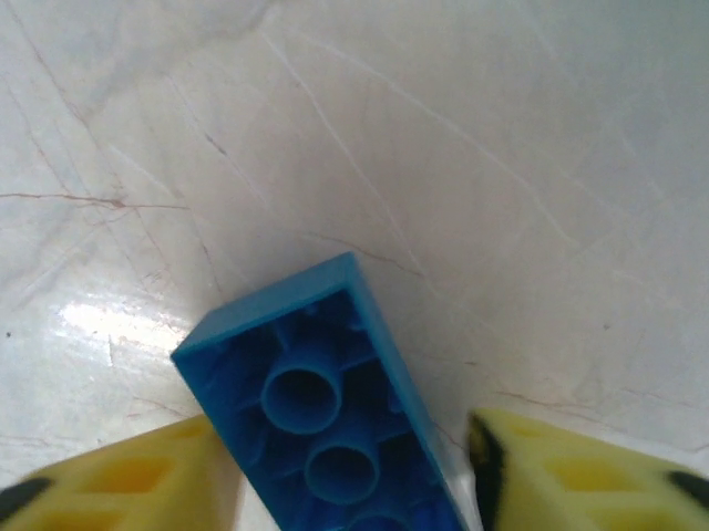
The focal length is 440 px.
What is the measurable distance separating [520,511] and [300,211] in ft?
0.21

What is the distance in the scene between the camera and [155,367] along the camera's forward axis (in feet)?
0.32

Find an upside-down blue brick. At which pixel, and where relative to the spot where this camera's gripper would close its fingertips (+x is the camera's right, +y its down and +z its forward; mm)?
(322, 410), offset (-6, -10, -18)

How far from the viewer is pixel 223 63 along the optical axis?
78mm

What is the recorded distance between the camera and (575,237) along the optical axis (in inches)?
3.36

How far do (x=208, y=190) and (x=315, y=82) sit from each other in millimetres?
29

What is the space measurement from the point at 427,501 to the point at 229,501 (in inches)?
1.48

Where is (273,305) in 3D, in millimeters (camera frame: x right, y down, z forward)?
(-13, 7, 73)

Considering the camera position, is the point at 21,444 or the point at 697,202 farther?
the point at 21,444

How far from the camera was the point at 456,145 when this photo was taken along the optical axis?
0.08 meters

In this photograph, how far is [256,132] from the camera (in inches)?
3.21

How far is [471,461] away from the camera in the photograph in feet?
0.29

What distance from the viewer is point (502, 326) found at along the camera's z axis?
0.09m

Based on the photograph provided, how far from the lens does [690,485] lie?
0.198ft

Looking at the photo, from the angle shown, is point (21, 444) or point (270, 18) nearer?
point (270, 18)

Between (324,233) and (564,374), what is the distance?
0.198 feet

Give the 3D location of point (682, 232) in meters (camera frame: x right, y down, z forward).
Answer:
(0.065, -0.007, 0.085)

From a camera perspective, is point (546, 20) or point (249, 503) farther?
point (249, 503)
